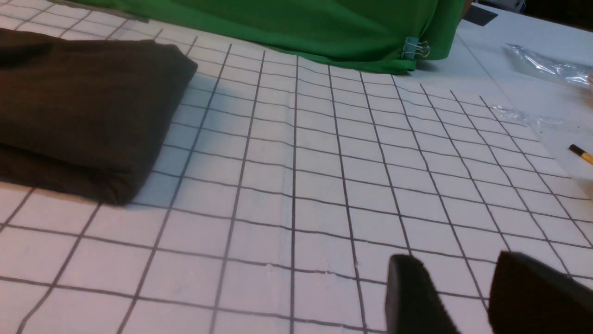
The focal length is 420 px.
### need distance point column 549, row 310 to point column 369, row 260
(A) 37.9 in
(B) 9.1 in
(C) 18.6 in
B

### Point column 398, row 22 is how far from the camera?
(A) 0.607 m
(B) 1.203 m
A

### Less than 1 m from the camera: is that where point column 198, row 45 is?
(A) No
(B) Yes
B

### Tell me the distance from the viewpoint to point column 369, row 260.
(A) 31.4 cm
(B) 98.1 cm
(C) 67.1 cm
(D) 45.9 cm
A

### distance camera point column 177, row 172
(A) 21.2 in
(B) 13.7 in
B

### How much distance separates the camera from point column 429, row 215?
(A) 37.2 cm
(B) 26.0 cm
A

